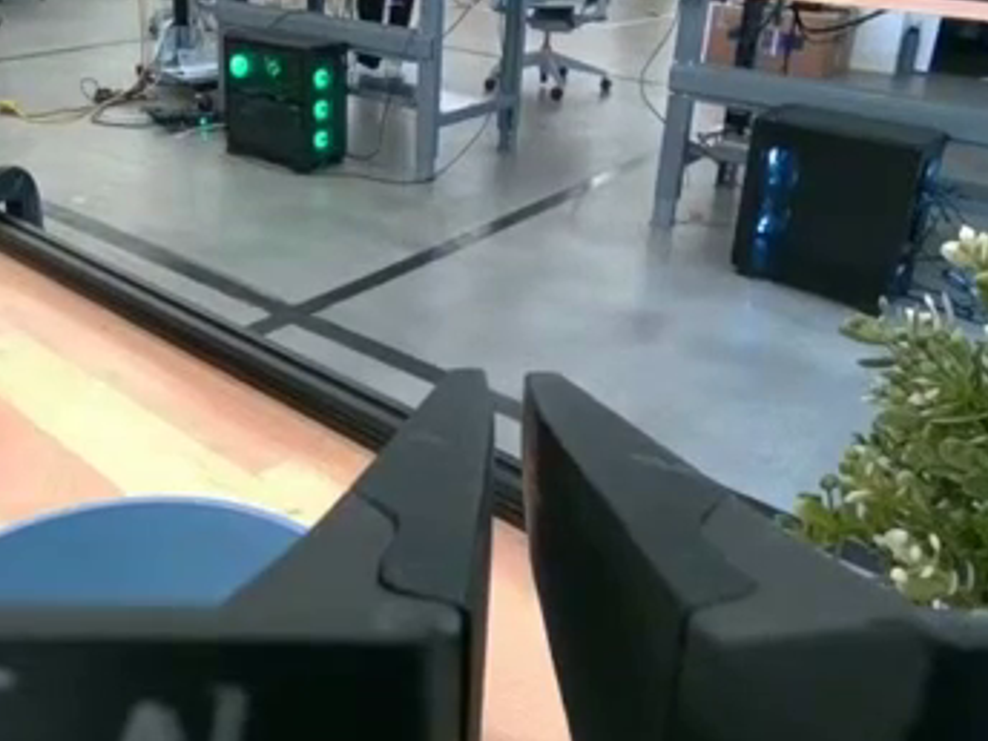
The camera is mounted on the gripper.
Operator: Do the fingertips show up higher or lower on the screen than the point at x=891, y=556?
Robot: In the image, the fingertips appear higher than the point at x=891, y=556.
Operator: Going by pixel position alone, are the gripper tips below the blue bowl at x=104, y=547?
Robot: No.
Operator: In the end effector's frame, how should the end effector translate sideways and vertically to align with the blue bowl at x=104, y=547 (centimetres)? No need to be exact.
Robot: Move 11 centimetres to the left and 13 centimetres down.
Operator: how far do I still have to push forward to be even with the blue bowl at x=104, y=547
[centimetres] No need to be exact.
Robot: Something like 15 centimetres.
